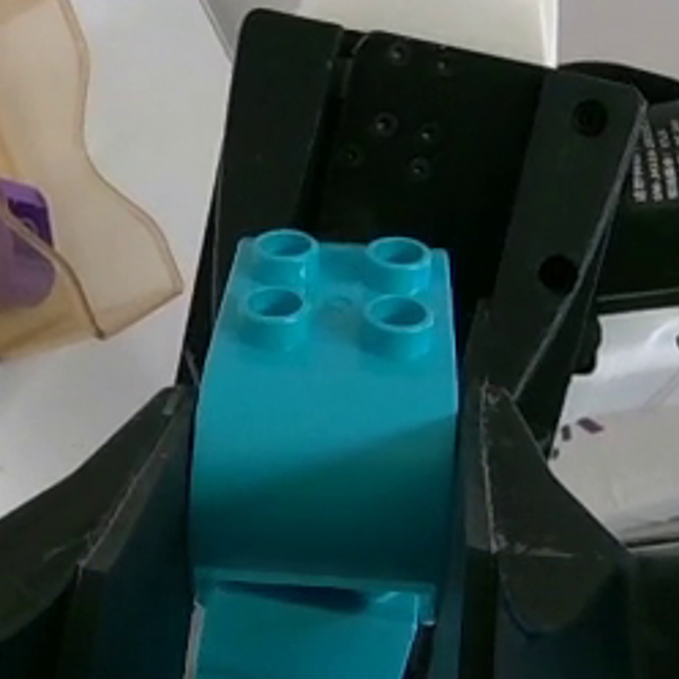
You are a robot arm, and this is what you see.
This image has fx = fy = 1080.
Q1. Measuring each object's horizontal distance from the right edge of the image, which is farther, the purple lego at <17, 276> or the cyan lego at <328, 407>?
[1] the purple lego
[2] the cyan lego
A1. [1]

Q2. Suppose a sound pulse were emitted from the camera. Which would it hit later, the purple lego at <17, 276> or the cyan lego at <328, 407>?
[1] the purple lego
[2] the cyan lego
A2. [1]

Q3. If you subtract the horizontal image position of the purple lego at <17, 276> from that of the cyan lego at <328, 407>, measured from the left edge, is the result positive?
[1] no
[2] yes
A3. [2]

